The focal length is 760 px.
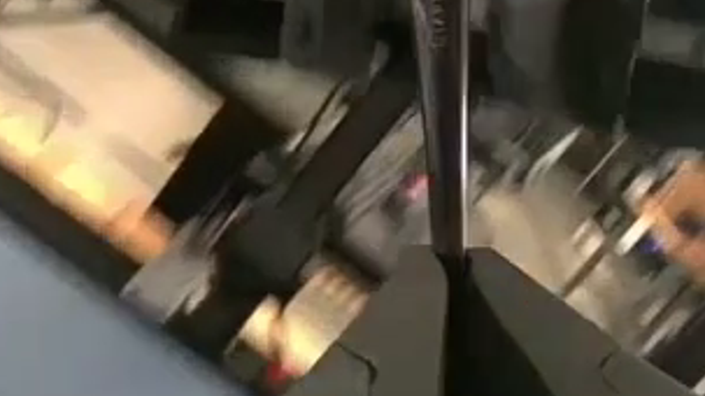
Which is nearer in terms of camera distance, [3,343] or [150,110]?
[3,343]

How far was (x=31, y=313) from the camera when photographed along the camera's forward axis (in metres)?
0.635

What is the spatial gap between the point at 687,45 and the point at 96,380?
53.9cm

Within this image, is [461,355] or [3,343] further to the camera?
[3,343]

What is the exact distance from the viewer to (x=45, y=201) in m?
0.750

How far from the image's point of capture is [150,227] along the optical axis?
0.850 m

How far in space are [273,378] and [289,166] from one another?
425 mm

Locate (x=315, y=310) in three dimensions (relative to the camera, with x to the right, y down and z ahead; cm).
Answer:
(-4.4, 13.5, 92.1)

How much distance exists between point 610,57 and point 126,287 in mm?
601

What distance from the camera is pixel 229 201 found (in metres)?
1.097

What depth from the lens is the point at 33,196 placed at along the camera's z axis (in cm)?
74.6

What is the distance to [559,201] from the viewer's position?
161.78 inches

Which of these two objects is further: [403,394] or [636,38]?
[636,38]

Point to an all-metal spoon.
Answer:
[426, 1]

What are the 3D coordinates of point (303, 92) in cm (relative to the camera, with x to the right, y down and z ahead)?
(-7.3, -16.1, 113.7)

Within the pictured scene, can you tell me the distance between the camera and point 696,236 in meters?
3.644

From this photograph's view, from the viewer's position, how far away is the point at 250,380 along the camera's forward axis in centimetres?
72.7

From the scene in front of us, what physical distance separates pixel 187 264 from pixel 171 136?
2.611m
